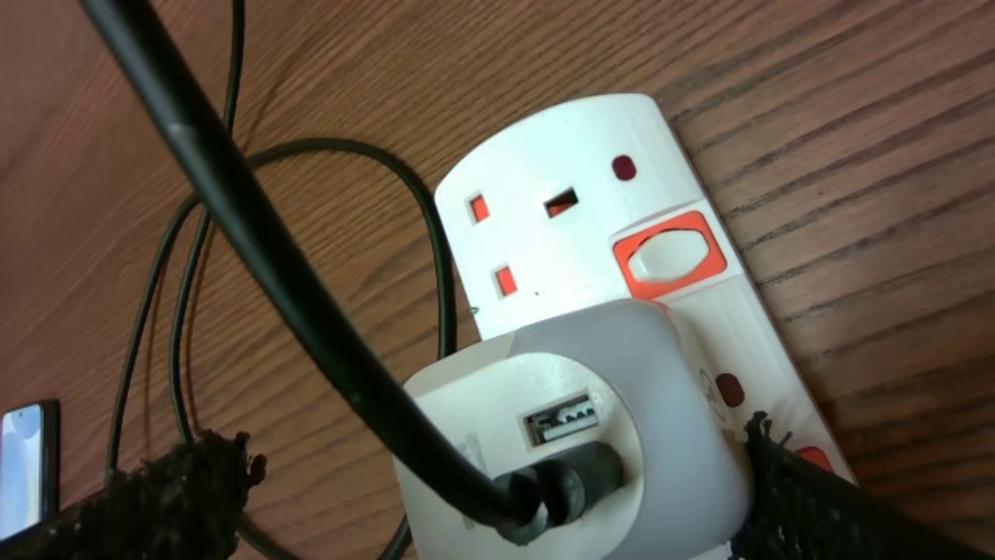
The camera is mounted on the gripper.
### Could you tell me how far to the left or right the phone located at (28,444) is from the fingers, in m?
Just about 0.306 m left.

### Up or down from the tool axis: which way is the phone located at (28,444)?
Go down.

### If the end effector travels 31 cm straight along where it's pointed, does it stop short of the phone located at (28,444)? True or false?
false

